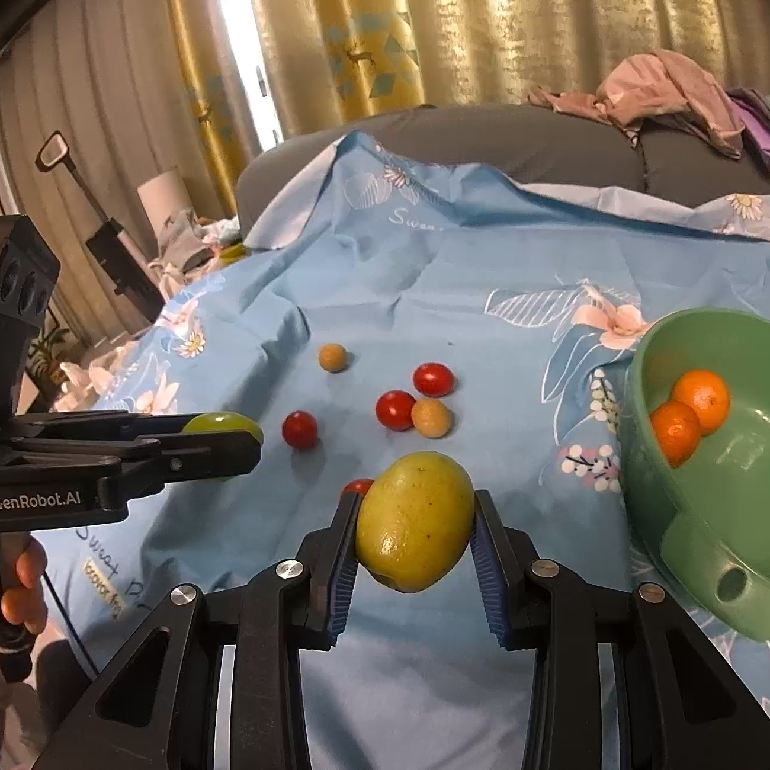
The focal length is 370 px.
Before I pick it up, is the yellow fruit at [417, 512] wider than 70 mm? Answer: No
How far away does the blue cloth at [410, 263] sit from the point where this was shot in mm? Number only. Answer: 395
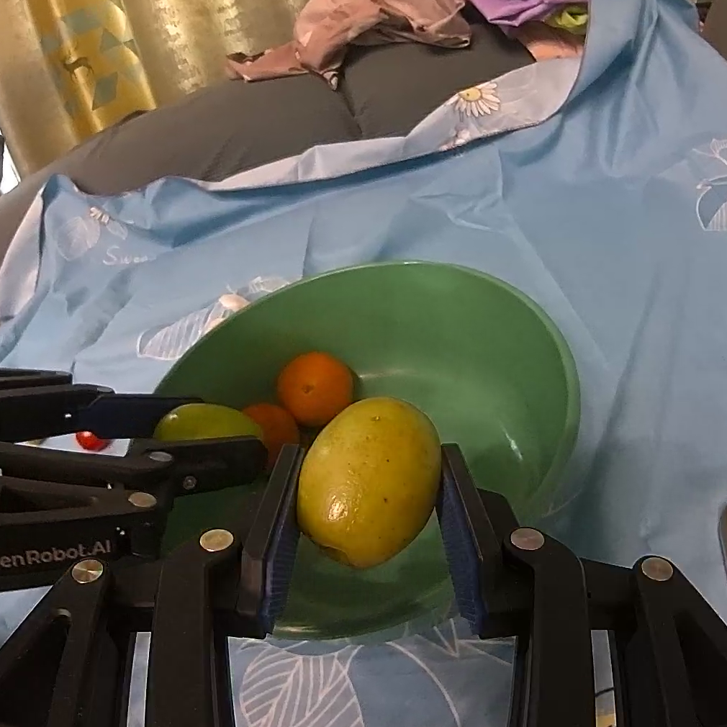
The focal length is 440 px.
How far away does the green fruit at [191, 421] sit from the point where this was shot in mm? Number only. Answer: 159
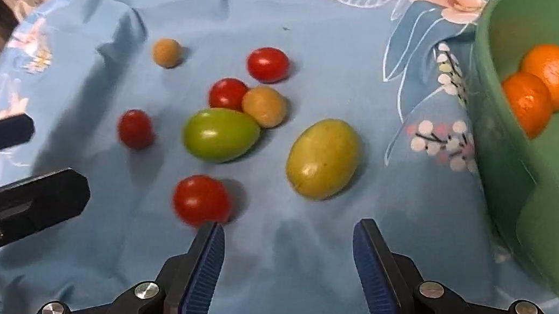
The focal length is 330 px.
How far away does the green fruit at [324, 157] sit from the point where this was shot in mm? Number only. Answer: 160
